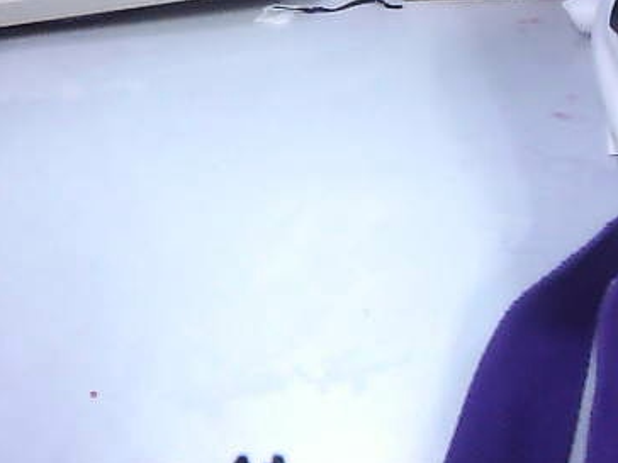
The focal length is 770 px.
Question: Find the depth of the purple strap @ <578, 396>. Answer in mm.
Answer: 242

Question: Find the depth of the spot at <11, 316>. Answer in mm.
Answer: 310

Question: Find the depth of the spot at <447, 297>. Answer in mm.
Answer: 283

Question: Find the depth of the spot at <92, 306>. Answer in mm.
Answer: 307

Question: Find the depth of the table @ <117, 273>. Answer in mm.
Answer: 318

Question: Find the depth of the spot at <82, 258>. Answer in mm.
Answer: 328

